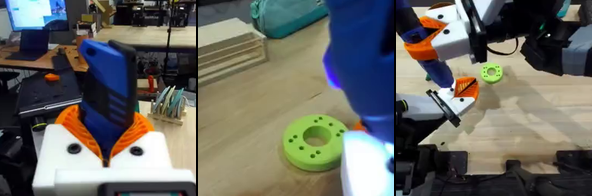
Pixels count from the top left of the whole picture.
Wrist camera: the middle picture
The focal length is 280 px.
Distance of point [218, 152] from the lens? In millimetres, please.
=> 380 mm, roughly.
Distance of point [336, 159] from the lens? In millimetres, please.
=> 338 mm, roughly.
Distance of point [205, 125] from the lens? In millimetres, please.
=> 422 mm, roughly.
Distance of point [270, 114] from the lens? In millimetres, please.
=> 435 mm, roughly.
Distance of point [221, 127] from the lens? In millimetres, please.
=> 418 mm, roughly.
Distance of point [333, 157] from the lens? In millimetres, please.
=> 338 mm, roughly.
